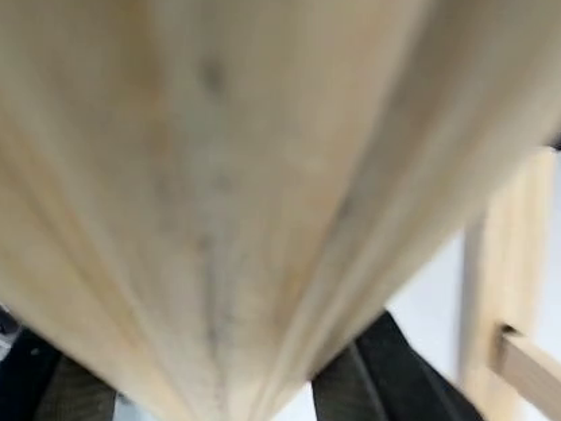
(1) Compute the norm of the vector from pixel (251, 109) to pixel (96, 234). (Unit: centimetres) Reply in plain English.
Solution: That's roughly 2.3 cm.
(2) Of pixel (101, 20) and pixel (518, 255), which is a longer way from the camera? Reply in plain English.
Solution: Pixel (518, 255) sits farther back.
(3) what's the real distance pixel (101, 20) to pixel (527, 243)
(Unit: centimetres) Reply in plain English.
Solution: Estimated: 22.7 cm.
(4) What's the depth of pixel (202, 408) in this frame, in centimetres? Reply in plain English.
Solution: The camera is 7.7 cm from pixel (202, 408).
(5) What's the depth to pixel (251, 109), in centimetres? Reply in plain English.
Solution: Around 4.3 cm.
